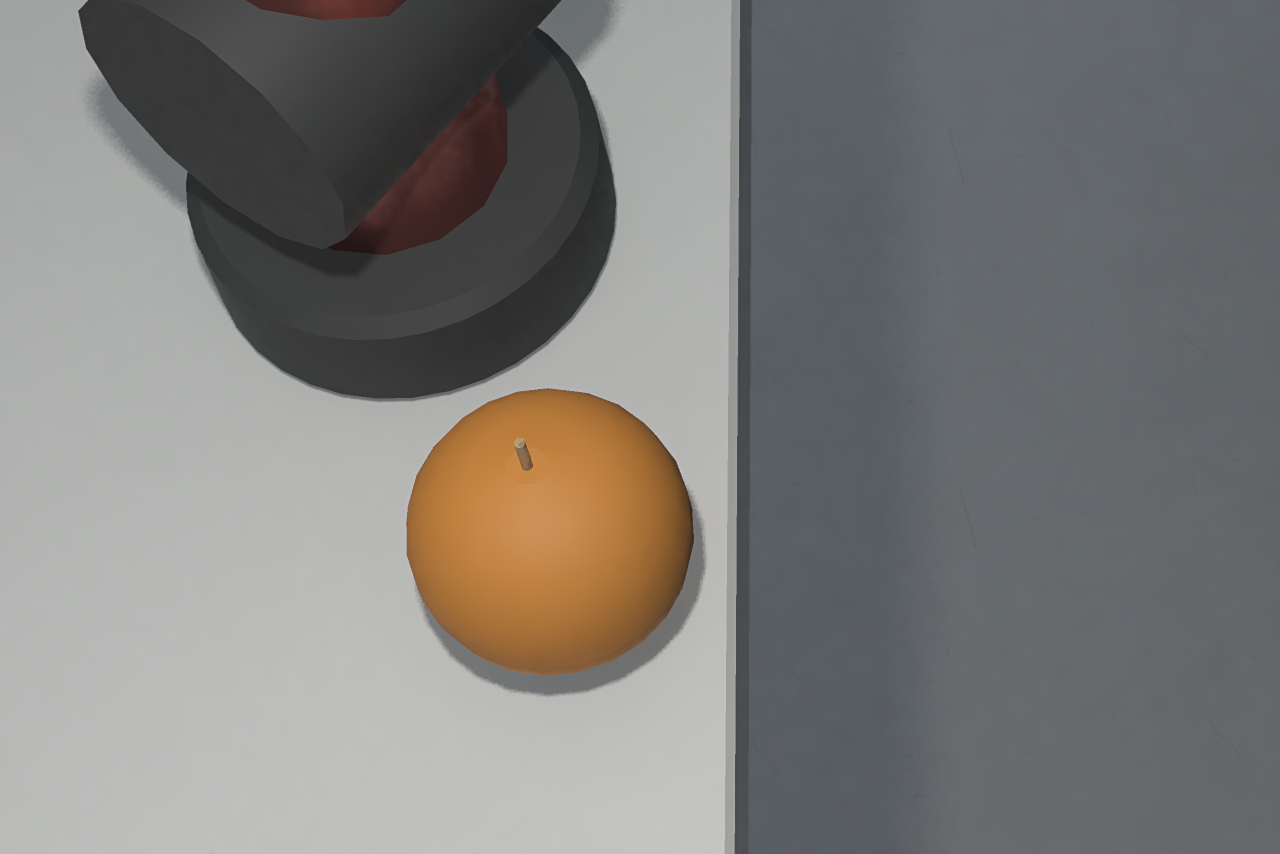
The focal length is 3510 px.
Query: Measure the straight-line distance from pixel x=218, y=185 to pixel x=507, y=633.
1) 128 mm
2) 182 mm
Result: 1
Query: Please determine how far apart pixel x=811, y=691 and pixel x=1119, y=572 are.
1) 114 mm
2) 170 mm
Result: 2
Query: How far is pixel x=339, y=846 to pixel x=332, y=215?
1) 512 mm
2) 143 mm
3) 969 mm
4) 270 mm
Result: 2
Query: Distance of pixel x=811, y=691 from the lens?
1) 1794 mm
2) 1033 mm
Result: 1
